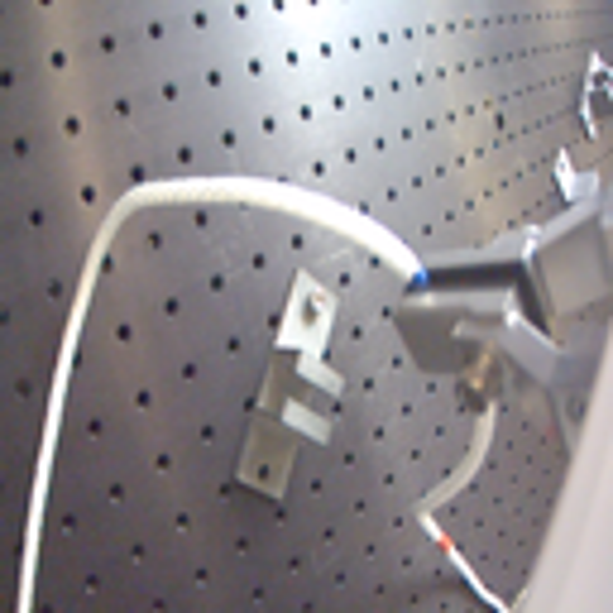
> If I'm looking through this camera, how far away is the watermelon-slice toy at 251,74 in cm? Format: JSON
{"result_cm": null}
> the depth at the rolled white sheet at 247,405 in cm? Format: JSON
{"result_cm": null}
> Give a pixel on any fixture, and its distance along the optical axis in cm. Format: JSON
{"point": [294, 385], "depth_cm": 24.4}
